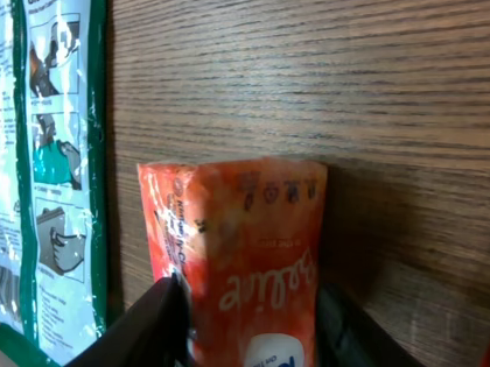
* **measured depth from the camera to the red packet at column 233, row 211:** 3 inches
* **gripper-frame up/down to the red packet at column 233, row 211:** 1 inch up
